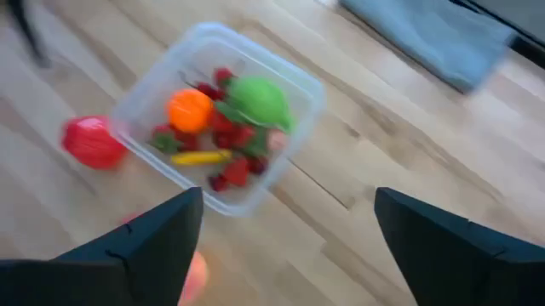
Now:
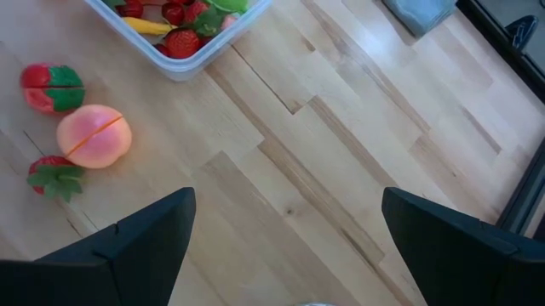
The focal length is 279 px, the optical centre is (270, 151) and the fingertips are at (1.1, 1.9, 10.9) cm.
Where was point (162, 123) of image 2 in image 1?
[231, 247]
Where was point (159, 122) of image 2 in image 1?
[229, 246]
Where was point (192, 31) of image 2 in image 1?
[243, 156]
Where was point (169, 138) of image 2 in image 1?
[239, 259]
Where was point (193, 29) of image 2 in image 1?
[244, 152]
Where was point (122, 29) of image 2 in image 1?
[185, 186]
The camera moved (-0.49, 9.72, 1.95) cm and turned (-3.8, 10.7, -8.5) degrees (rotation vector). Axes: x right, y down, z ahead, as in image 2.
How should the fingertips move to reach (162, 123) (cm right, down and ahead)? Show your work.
In image 1: (231, 247)
Lens distortion: small
Without the rotation = (231, 247) rotated by (3.8, -10.7, 8.5) degrees = (164, 220)
Parallax in y = 220 - 123 = 97 px
Pixels from centre = 220 - 151 = 69 px
Depth = (focal length * move down - pixels from centre * move ahead) / parallax = (279 * 9.72 - 69 * 1.95) / 97 = (2711.88 - 134.55) / 97 = 2577.33 / 97 = 26.6 cm
Right of the camera = (x - centre x) * depth / focal length = (162 - 270) * 26.6 / 279 = -10.3 cm
Down from the camera = (y - centre y) * depth / focal length = (123 - 151) * 26.6 / 279 = -2.7 cm
Offset = (right, down, depth) - fingertips = (-10.3, -2.7, 26.6) - (1.1, 1.9, 10.9) = (-11.4, -4.6, 15.7) cm
Between the fingers? no
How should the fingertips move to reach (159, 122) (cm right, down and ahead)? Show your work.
In image 1: (229, 246)
Lens distortion: small
Without the rotation = (229, 246) rotated by (3.8, -10.7, 8.5) degrees = (162, 219)
Parallax in y = 219 - 122 = 97 px
Pixels from centre = 219 - 151 = 68 px
Depth = (focal length * move down - pixels from centre * move ahead) / parallax = (279 * 9.72 - 68 * 1.95) / 97 = (2711.88 - 132.6) / 97 = 2579.28 / 97 = 26.6 cm
Right of the camera = (x - centre x) * depth / focal length = (159 - 270) * 26.6 / 279 = -10.6 cm
Down from the camera = (y - centre y) * depth / focal length = (122 - 151) * 26.6 / 279 = -2.8 cm
Offset = (right, down, depth) - fingertips = (-10.6, -2.8, 26.6) - (1.1, 1.9, 10.9) = (-11.7, -4.7, 15.7) cm
Between the fingers? no
